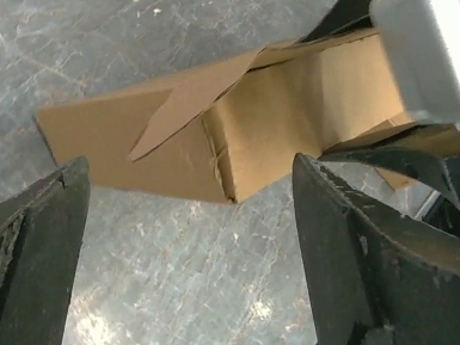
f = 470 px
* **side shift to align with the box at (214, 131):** right 11 mm
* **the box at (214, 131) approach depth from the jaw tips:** 49 mm
